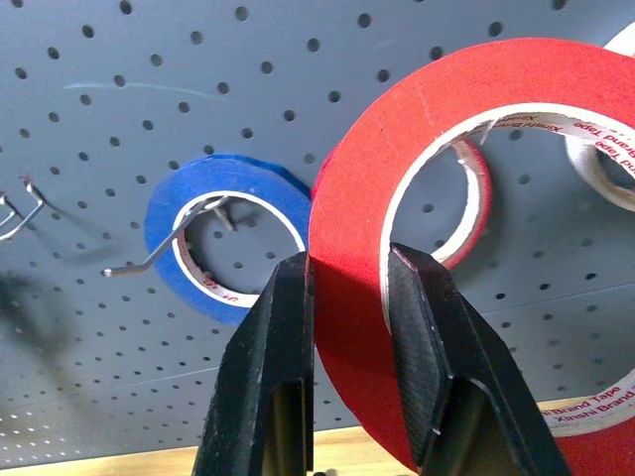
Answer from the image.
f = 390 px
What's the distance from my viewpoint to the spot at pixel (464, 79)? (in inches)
About 3.6 inches.

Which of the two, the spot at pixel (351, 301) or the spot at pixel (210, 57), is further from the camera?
The spot at pixel (210, 57).

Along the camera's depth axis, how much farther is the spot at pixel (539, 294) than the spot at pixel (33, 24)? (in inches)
About 1.9 inches.

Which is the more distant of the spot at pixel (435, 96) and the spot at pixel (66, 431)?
The spot at pixel (66, 431).

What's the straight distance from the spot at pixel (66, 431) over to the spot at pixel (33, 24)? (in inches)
About 14.4 inches.

